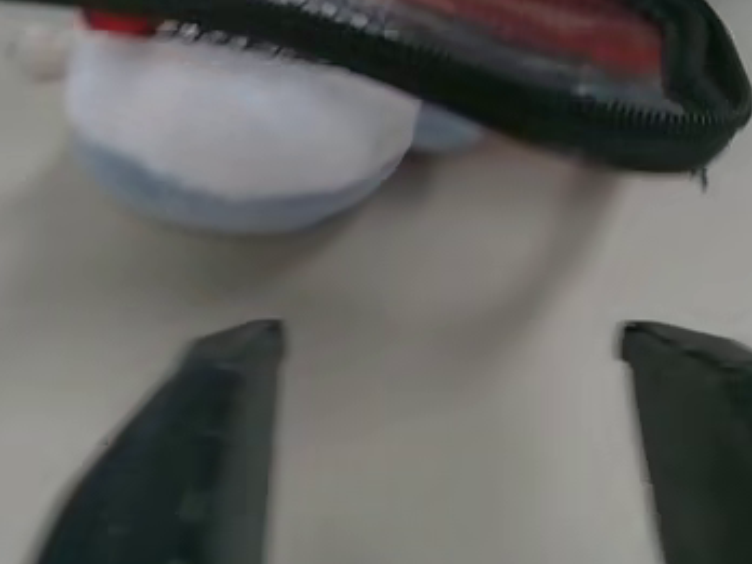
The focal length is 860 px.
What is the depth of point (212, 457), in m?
0.069
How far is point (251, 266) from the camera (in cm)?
18.6
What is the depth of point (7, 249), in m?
0.195
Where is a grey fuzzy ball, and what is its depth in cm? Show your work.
Pixel: (234, 143)
Opposite edges: (65, 114), (396, 168)
Size in pixels = √((396 - 65)² + (168 - 114)²) = 335 px
Real size ≈ 6.6 cm
Distance from the camera = focal length · real size / size in pixels = 860 · 6.6 / 335 = 16.9 cm
